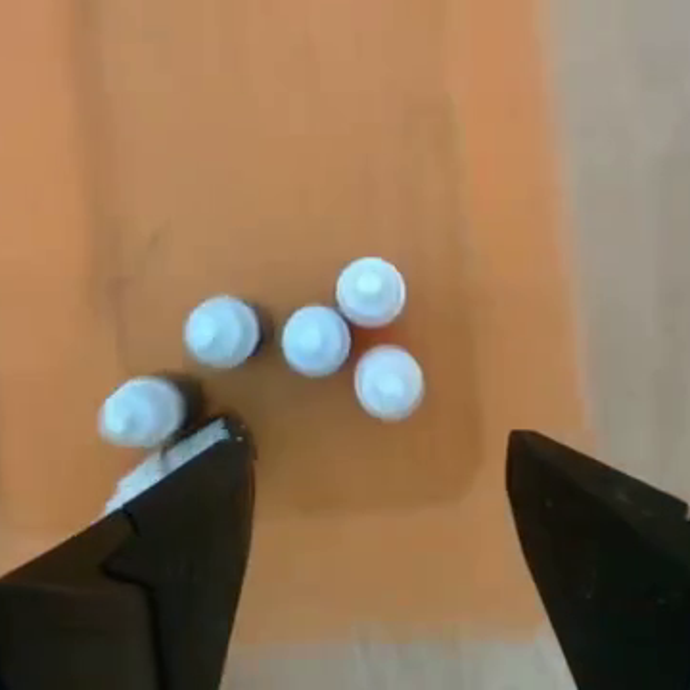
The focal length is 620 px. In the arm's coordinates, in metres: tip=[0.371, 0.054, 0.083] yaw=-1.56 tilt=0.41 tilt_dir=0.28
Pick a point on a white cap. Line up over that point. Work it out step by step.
White cap: pixel (386, 372)
Going straight down, the gripper lands at: (388, 422)
Offset right in the image ≈ -0.001 m
Offset up in the image ≈ 0.014 m
Image right, in the arm's axes = (cos(yaw), sin(yaw)) = (cos(-1.56), sin(-1.56)) = (0.011, -1.000)
Image up, in the arm's axes = (-sin(yaw), cos(yaw)) = (1.000, 0.011)
Move = offset right × image right + offset up × image up = -0.001 × (0.011, -1.000) + 0.014 × (1.000, 0.011) = (0.014, 0.001) m
Target = tip + move = (0.371, 0.054) + (0.014, 0.001) = (0.385, 0.055) m
Length of the move = √(0.014² + 0.001²) = 0.014 m
Lined up already (within 0.02 m)? 0.014 < 0.02, so yes
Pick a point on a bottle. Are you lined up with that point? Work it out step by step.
Bottle: pixel (368, 280)
Going straight down, the gripper lands at: (388, 422)
Offset right in the image ≈ -0.005 m
Offset up in the image ≈ 0.039 m
Image right, in the arm's axes = (cos(yaw), sin(yaw)) = (cos(-1.56), sin(-1.56)) = (0.011, -1.000)
Image up, in the arm's axes = (-sin(yaw), cos(yaw)) = (1.000, 0.011)
Move = offset right × image right + offset up × image up = -0.005 × (0.011, -1.000) + 0.039 × (1.000, 0.011) = (0.039, 0.005) m
Target = tip + move = (0.371, 0.054) + (0.039, 0.005) = (0.410, 0.059) m
Length of the move = √(0.039² + 0.005²) = 0.039 m
Lined up (within 0.02 m)? 0.039 ≥ 0.02, so no
